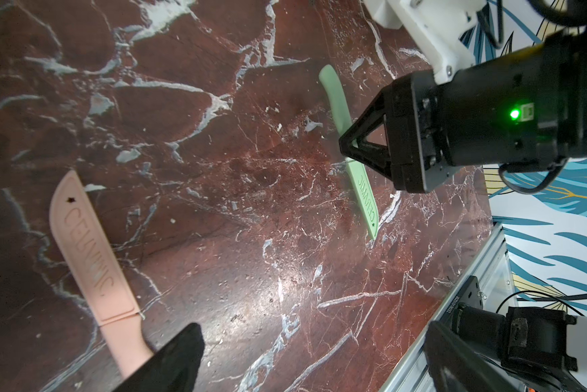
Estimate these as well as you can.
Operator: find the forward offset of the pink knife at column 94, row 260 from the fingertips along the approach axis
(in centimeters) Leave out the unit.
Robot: 4.2
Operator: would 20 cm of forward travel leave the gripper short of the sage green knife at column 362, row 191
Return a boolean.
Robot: false
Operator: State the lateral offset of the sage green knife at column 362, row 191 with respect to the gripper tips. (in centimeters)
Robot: right by 5.6
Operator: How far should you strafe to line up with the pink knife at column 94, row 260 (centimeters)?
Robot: left by 12.8
